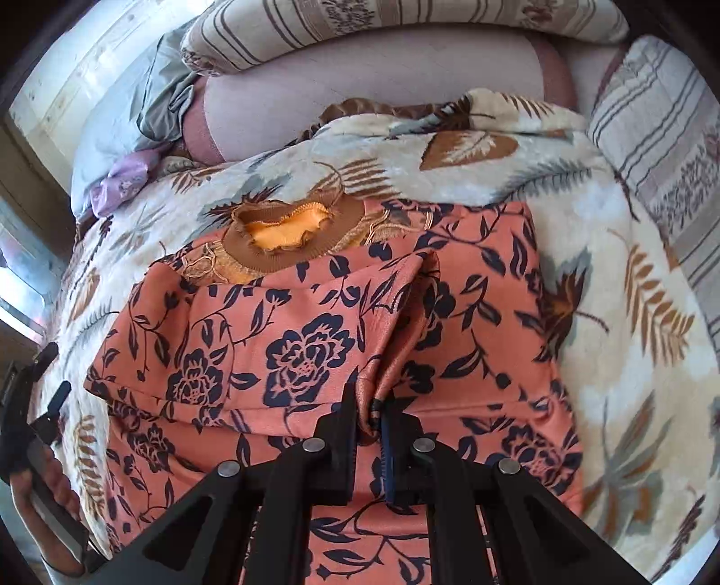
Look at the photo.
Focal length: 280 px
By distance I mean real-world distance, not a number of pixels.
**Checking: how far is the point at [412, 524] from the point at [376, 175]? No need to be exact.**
35 cm.

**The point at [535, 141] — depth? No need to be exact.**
31 cm.

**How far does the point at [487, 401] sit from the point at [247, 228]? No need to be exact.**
29 cm.

